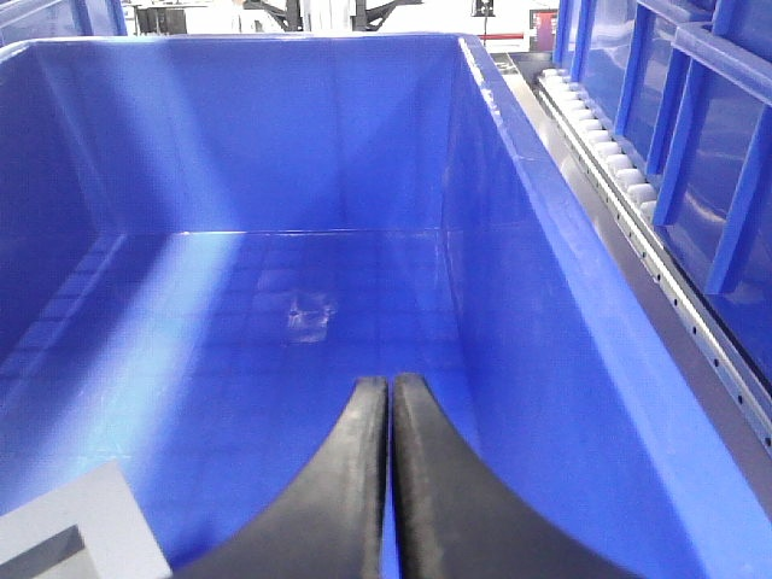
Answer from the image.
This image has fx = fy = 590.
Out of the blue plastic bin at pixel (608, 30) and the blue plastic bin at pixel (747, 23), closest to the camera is the blue plastic bin at pixel (747, 23).
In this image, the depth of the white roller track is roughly 0.810 m.
